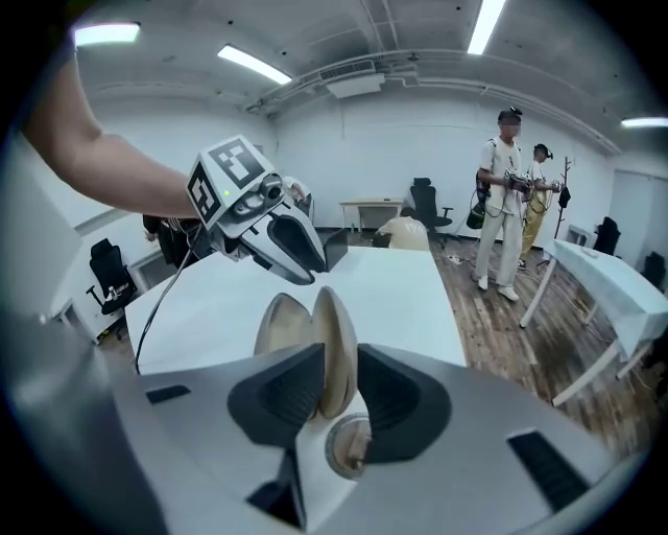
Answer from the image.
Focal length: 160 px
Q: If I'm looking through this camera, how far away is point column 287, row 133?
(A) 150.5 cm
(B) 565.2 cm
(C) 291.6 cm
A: C
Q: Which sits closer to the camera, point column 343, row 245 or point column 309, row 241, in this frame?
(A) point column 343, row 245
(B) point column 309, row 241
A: B
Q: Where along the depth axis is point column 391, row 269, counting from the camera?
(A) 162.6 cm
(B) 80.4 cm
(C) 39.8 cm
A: C
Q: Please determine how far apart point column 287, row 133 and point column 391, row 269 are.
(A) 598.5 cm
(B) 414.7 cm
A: B
